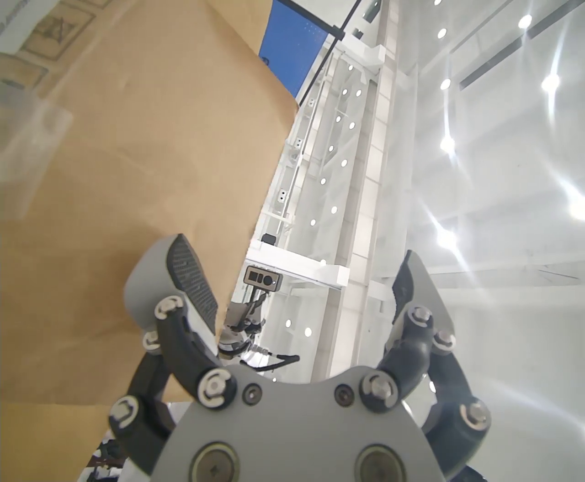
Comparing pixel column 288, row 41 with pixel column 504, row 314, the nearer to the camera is pixel column 288, row 41.
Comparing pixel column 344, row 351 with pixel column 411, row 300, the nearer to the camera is pixel column 411, row 300.
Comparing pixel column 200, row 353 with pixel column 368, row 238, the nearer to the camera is pixel column 200, row 353.
